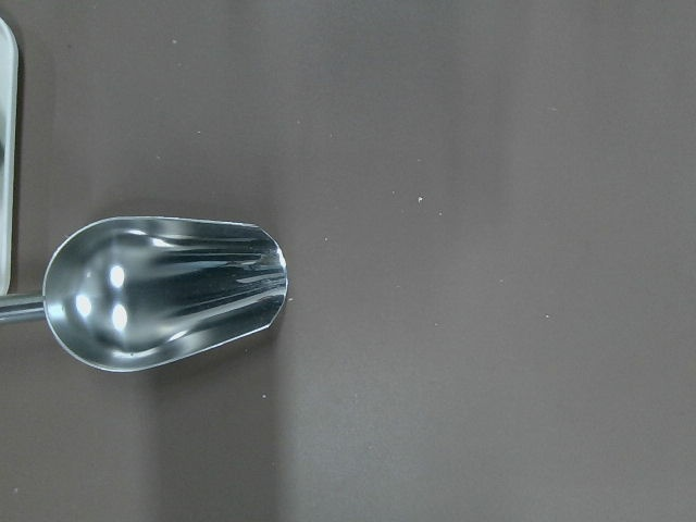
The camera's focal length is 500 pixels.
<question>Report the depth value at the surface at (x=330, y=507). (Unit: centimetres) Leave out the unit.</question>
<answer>35.9</answer>
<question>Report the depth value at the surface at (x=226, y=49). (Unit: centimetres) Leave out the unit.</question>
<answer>34.8</answer>
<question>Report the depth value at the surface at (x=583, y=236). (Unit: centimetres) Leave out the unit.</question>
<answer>34.9</answer>
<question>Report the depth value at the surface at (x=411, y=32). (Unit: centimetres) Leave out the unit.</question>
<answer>34.6</answer>
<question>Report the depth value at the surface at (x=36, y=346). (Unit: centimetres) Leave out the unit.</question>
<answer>35.8</answer>
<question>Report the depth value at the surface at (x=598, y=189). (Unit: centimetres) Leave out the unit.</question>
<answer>34.7</answer>
